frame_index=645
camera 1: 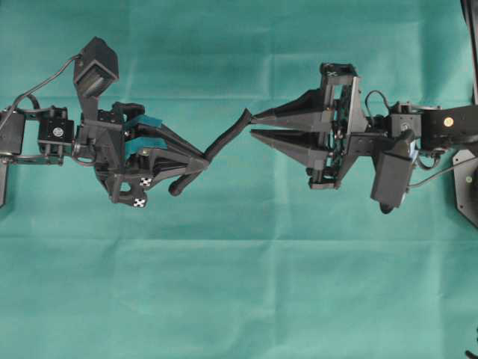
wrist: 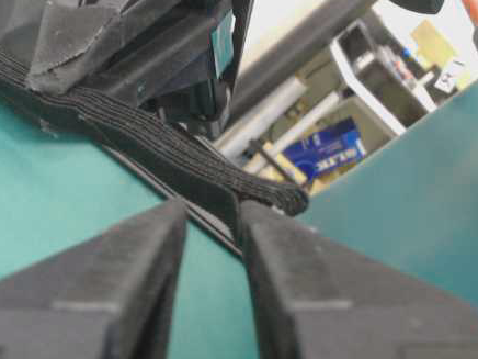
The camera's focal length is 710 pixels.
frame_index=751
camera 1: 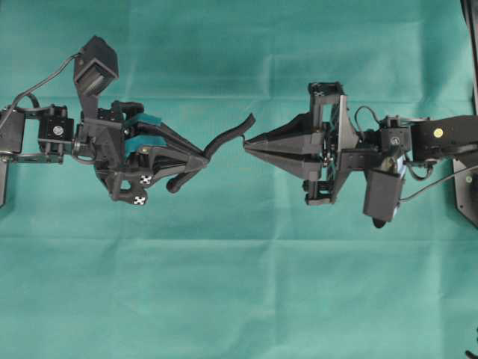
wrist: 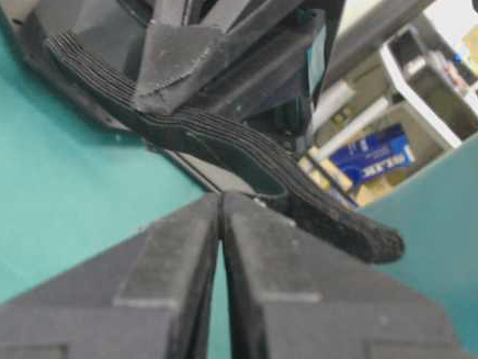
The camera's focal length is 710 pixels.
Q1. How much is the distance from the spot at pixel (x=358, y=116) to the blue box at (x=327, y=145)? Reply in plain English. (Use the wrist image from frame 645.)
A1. The spot at pixel (x=358, y=116) and the blue box at (x=327, y=145) sit about 16.0 cm from each other.

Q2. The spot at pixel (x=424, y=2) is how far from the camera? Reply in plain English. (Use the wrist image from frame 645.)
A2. Relative to the camera, the spot at pixel (x=424, y=2) sits at a depth of 31.2 cm.

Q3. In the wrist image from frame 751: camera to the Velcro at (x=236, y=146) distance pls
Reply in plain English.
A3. From the lens, the Velcro at (x=236, y=146) is about 19.2 cm away.

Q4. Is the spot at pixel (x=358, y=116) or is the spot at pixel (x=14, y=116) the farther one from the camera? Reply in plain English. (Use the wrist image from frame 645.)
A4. Between the spot at pixel (x=14, y=116) and the spot at pixel (x=358, y=116), the one that lies farther from the camera is the spot at pixel (x=358, y=116).

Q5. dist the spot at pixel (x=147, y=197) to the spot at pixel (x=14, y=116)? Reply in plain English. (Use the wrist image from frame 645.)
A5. From the spot at pixel (x=147, y=197) to the spot at pixel (x=14, y=116) it is 15.6 cm.

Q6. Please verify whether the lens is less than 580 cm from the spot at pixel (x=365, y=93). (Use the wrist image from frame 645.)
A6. Yes

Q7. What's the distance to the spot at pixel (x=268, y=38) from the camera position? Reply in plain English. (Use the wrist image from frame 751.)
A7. The z-distance from the camera to the spot at pixel (x=268, y=38) is 24.7 cm.

